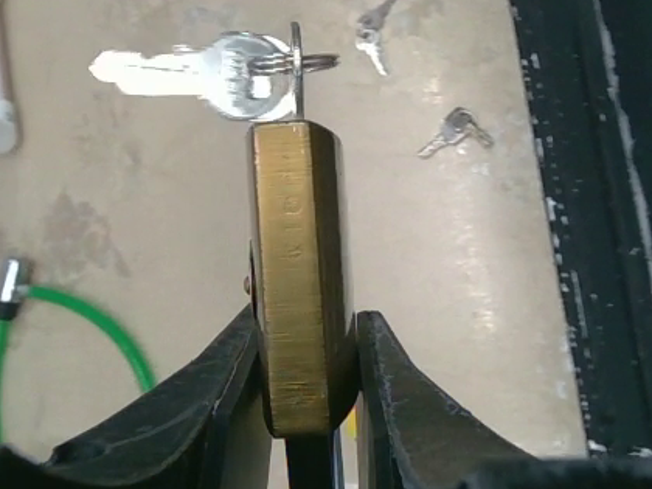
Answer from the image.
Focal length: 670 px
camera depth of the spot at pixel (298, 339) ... 3.8 inches
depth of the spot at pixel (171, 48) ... 24.4 inches
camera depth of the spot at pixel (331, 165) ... 3.9 inches
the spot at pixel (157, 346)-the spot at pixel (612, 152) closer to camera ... The spot at pixel (612, 152)
